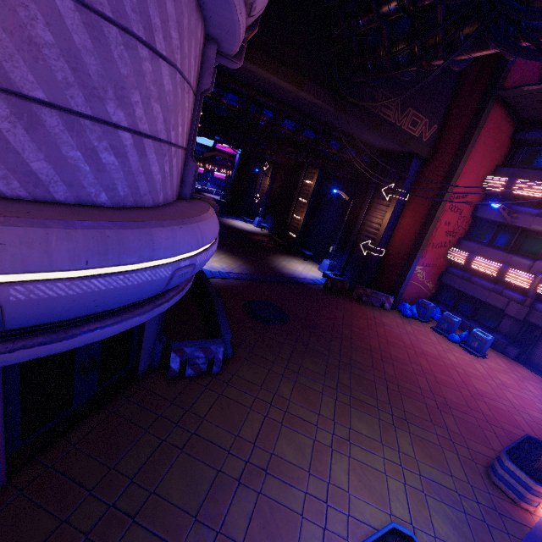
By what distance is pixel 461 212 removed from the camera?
1700 cm

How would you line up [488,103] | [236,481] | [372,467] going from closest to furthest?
[236,481] → [372,467] → [488,103]

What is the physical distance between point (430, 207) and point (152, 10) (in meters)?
16.7

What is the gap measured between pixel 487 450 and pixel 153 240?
10.8 meters

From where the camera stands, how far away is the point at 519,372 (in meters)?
14.0

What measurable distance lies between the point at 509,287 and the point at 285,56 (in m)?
17.4

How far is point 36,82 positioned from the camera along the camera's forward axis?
2.64m

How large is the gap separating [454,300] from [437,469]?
14836mm

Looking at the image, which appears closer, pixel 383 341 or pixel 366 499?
pixel 366 499

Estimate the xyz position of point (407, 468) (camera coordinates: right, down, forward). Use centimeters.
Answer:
(339, 491, 673)

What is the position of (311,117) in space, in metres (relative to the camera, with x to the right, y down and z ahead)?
(2.21, -8.46, 14.91)

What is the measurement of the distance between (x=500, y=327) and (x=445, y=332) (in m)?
3.52

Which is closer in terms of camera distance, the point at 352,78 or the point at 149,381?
the point at 149,381

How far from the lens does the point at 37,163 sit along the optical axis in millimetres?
2885

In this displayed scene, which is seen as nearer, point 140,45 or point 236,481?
point 140,45

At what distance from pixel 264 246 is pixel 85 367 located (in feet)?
63.3

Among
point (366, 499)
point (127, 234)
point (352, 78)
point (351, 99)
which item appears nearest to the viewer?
point (127, 234)

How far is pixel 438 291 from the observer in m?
19.5

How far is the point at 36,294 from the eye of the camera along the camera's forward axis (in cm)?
252

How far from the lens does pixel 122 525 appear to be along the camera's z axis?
14.1 feet

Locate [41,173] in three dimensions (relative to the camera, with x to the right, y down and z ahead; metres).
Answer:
(-2.49, -1.06, 2.94)

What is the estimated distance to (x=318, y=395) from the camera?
8289 millimetres

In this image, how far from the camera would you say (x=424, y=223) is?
53.0ft
